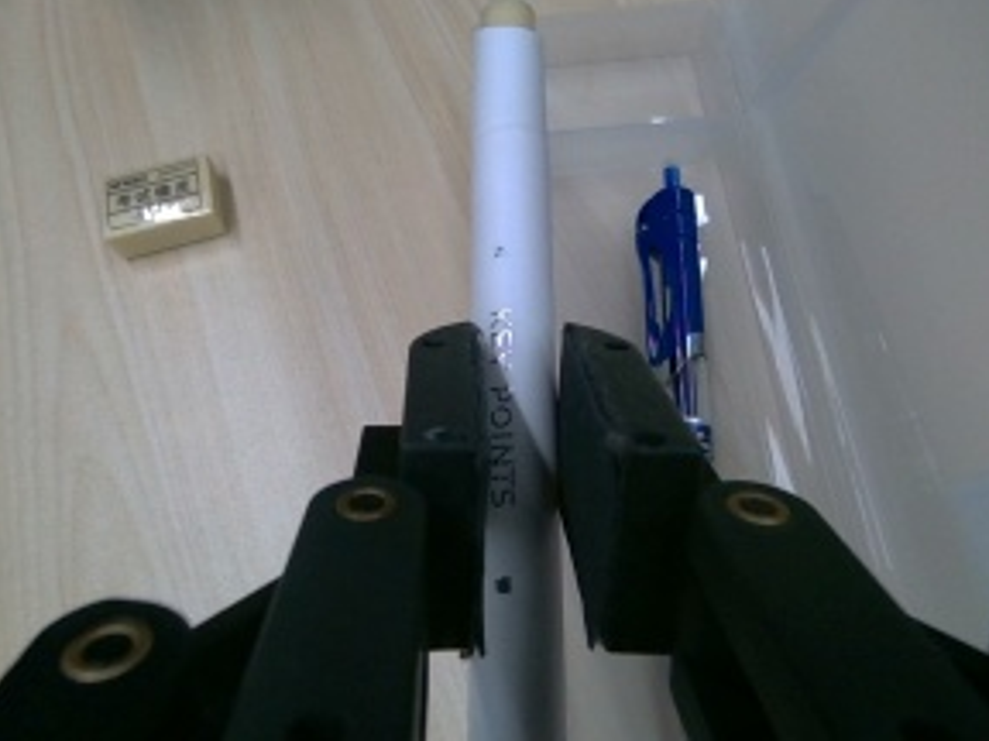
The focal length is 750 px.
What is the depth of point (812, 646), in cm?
5.0
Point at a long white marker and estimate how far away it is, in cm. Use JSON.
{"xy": [516, 684], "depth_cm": 7.7}
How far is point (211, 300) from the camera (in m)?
0.213
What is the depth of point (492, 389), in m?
0.088
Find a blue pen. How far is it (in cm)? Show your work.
Location: (667, 231)
Opposite edges: (648, 308), (703, 304)
Apparent span = √((703 - 648)² + (308 - 304)²) = 55 px
Actual span ≈ 1.4 cm
Distance from the camera = focal length · actual span / apparent span = 750 · 1.4 / 55 = 19.1 cm
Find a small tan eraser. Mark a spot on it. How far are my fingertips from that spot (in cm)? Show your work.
Where the fingertips would meet: at (501, 372), depth ≈ 11.2 cm
Small tan eraser: at (163, 200), depth ≈ 21.3 cm
Ahead = object depth - fingertip depth = 21.3 - 11.2 = 10.1 cm
Right of the fingertips ≈ -8.8 cm
Down from the fingertips ≈ -4.3 cm
Straight-line distance = √(ahead² + right² + down²) = √(10.1² + (-8.8)² + (-4.3)²) = 14.1 cm
